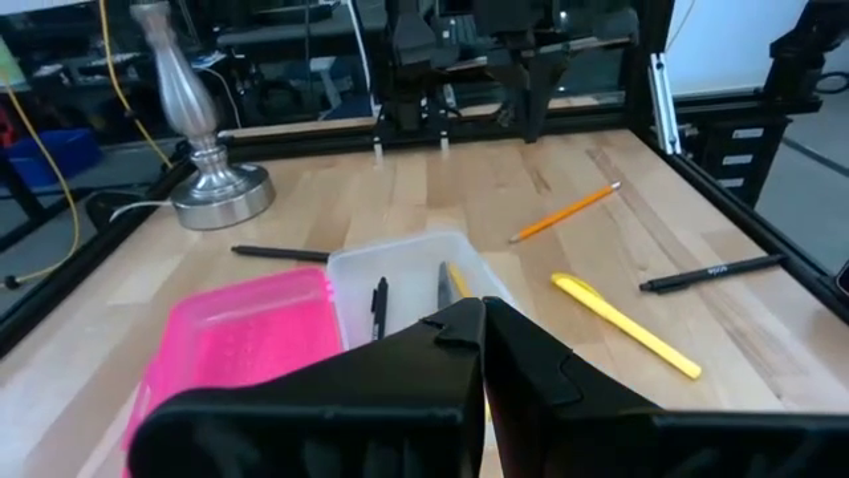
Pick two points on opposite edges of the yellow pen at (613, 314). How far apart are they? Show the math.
Actual size ~ 13.7 cm
Endpoints: (555, 273), (699, 375)
Size in pixels = sqrt((699 - 555)**2 + (375 - 273)**2) = 176 px
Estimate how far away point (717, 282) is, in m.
0.387
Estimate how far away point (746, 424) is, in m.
0.036
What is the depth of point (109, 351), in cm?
38.1
